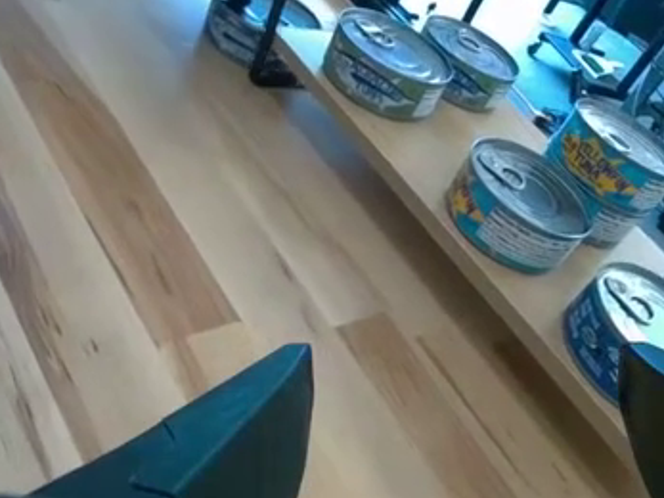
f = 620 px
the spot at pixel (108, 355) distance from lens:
27 cm.
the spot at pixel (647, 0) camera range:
331 cm.
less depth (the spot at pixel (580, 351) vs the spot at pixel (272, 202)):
The spot at pixel (580, 351).
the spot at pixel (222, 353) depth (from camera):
29 cm.
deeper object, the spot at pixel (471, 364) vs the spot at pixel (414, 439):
The spot at pixel (471, 364).
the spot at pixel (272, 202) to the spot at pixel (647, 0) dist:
370 cm.
